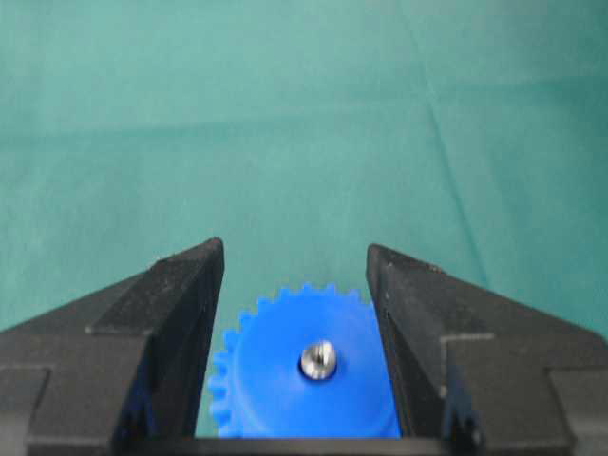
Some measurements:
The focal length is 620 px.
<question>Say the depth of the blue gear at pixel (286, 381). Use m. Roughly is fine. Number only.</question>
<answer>0.21</answer>
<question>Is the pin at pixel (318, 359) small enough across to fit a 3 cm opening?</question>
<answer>yes</answer>
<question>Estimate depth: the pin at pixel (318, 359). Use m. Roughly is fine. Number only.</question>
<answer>0.21</answer>
